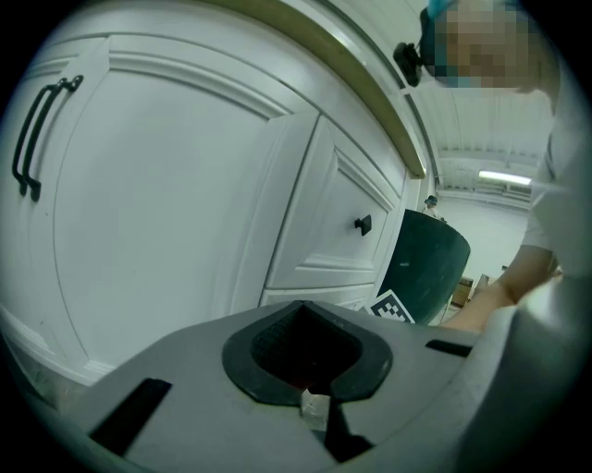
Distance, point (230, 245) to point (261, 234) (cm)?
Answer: 3.1 cm
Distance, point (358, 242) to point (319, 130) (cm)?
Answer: 18.8 cm
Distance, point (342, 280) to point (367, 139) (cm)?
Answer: 24.2 cm
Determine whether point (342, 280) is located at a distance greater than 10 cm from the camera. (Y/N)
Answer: Y
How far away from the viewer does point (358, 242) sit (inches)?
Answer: 9.5 in
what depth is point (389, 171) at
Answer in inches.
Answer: 9.7 in
